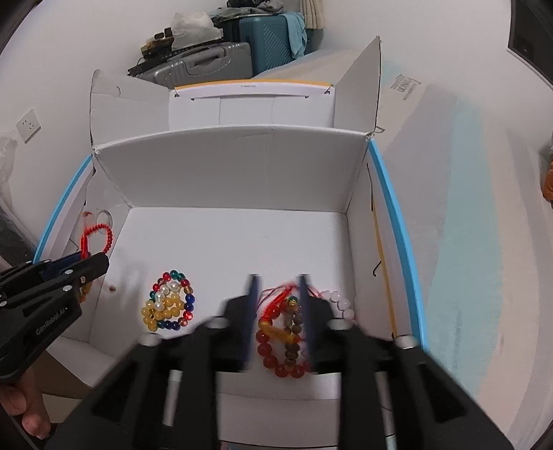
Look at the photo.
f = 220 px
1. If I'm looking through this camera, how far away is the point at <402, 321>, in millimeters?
109 millimeters.
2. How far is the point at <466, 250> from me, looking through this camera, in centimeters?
23.8 centimeters.
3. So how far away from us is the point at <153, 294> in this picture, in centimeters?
21.0 centimeters.
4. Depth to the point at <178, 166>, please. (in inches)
9.2 inches.
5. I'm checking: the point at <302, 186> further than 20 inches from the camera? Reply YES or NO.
NO.
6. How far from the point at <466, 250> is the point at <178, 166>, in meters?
0.412 meters.
